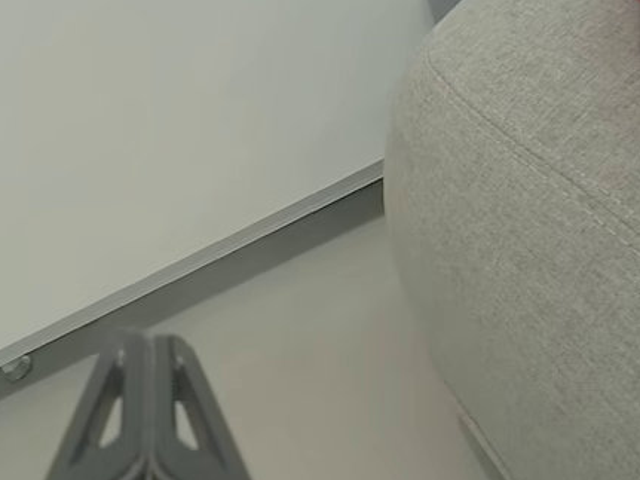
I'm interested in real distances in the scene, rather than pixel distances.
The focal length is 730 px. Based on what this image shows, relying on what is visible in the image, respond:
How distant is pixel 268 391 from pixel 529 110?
429mm

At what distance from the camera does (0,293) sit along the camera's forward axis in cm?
68.8

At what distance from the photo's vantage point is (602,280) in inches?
10.91

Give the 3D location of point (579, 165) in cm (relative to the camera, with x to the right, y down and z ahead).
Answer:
(9.0, -2.6, 29.6)

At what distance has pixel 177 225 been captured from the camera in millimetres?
716

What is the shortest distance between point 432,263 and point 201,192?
0.366m

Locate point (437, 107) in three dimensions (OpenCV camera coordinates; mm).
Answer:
(53, -62, 376)

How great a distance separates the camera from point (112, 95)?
622mm

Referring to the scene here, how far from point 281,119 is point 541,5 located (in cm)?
36.0

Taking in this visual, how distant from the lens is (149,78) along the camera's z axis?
0.626 meters

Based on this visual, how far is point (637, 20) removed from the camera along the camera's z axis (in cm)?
31.5

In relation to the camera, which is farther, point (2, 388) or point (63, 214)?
point (2, 388)

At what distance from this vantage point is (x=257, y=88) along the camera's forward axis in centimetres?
66.7

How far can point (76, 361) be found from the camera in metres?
0.796

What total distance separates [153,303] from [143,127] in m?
0.253

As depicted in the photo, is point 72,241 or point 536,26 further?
point 72,241

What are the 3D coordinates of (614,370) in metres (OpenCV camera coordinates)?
(0.094, 0.044, 0.269)

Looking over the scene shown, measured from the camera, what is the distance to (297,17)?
645mm

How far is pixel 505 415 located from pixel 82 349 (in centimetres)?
56.1

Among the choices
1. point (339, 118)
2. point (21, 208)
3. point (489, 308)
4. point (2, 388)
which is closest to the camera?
point (489, 308)

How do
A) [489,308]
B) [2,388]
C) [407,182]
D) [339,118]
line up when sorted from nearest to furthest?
1. [489,308]
2. [407,182]
3. [339,118]
4. [2,388]

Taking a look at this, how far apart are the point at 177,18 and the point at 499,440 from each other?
408 millimetres

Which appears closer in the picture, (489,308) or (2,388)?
(489,308)
